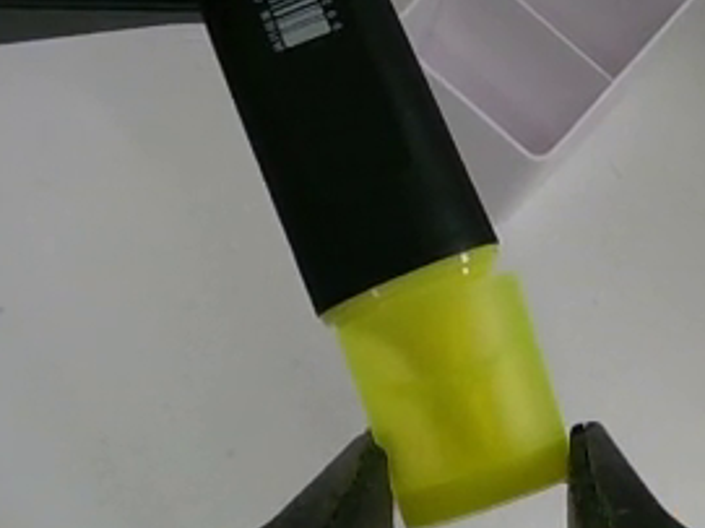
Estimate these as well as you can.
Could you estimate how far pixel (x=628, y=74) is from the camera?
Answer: 46.8 centimeters
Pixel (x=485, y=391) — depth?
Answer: 13.7 centimeters
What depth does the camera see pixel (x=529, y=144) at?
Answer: 52.0 centimeters
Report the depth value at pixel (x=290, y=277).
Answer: 49.0 centimeters
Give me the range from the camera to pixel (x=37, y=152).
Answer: 49.4 centimeters
